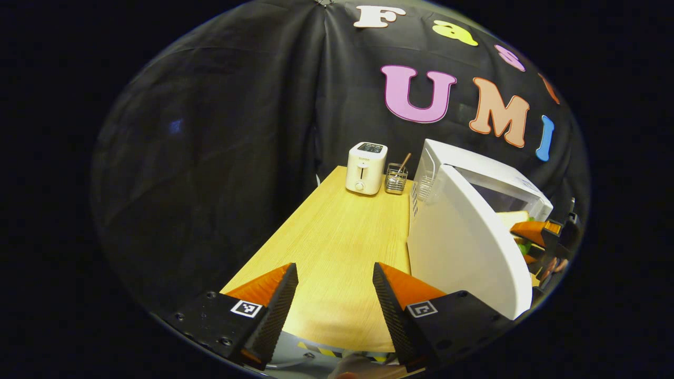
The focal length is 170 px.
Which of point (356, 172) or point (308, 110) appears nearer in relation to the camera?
point (356, 172)

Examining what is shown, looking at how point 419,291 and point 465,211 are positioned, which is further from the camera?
point 465,211

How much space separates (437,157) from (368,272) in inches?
12.56

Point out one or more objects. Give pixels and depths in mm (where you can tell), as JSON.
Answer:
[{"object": "white toaster", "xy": [365, 167], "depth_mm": 522}, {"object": "small wire holder", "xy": [395, 178]}, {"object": "wooden table", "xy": [347, 242], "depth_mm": 391}]

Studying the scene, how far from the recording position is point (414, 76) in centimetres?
47.8

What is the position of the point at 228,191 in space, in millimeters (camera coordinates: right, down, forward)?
(-292, -2, 387)

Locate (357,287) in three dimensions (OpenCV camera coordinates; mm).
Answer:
(41, 213, 283)

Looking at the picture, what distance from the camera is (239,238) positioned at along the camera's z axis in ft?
1.454

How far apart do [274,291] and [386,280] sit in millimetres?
81

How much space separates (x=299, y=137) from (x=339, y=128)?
7.53 inches

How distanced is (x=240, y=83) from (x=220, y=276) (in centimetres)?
64.6

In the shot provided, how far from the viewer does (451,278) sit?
16.3cm

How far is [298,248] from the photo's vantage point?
36.0 centimetres

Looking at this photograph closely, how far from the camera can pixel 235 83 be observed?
291 mm

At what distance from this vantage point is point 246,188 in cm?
44.6

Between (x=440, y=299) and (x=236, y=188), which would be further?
(x=236, y=188)

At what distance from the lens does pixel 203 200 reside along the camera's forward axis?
31.6 centimetres

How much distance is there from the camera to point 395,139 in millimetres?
689
